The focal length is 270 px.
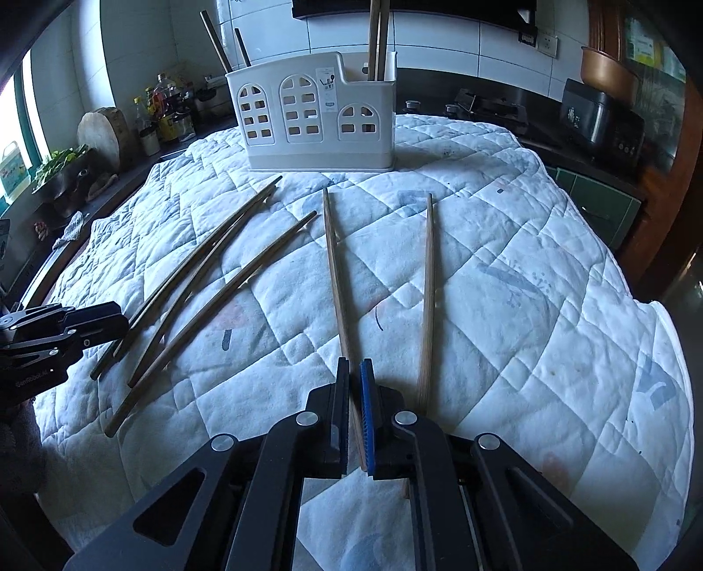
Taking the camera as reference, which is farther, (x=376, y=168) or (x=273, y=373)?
(x=376, y=168)

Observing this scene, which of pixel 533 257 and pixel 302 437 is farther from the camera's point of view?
pixel 533 257

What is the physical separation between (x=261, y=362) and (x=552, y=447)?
16.7cm

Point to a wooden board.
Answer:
[101, 131]

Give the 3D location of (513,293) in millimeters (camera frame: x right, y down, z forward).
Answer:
(112, -4, 162)

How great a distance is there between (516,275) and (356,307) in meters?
0.120

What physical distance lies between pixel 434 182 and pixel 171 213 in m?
0.315

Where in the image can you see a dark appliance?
(602,118)

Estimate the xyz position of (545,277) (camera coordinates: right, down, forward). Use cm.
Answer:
(15.0, -1.7, 16.8)

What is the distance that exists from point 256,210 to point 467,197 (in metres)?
0.210

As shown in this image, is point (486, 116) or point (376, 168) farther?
point (486, 116)

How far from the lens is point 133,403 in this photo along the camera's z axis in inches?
4.81

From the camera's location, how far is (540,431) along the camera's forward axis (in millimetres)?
102

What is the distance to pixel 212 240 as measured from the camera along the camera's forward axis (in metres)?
0.211

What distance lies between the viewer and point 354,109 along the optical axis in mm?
230

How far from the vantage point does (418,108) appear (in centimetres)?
57.6

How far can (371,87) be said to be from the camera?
0.208m

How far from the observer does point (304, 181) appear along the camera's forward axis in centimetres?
27.7

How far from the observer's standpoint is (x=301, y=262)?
192mm
